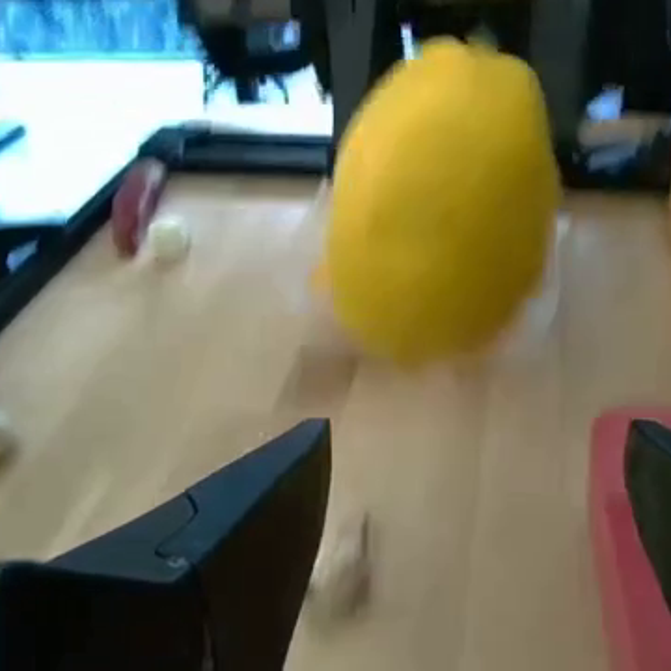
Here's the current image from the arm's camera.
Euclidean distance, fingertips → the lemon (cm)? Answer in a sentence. The separation between the fingertips and the lemon measures 4.8cm.
